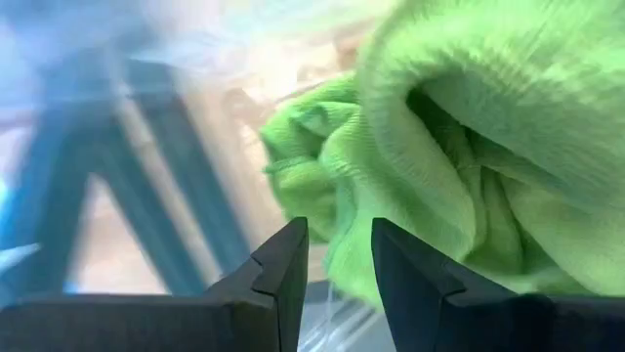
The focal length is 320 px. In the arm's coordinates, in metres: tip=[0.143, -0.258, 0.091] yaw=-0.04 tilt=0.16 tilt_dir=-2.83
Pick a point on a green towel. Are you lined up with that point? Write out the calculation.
Green towel: at (470, 147)
Going straight down, the gripper lands at: (355, 147)
Gap right in the picture ≈ 0.048 m
Gap up in the picture ≈ 0.022 m
Picture right, in the arm's axes = (cos(yaw), sin(yaw)) = (cos(-0.04), sin(-0.04)) = (0.999, -0.040)
Picture up, in the arm's axes = (-sin(yaw), cos(yaw)) = (0.040, 0.999)
Move = gap right · picture right + gap up · picture up = 0.048 · (0.999, -0.040) + 0.022 · (0.040, 0.999) = (0.049, 0.020) m
New position = tip + move = (0.143, -0.258) + (0.049, 0.020) = (0.192, -0.238) m
Distance to move = √(0.049² + 0.020²) = 0.053 m
Lined up (within 0.02 m)? 0.053 ≥ 0.02, so no
